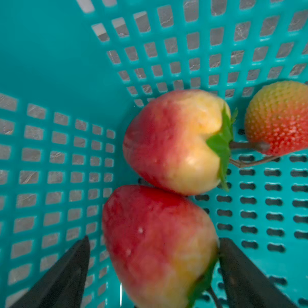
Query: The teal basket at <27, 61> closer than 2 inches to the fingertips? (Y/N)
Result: N
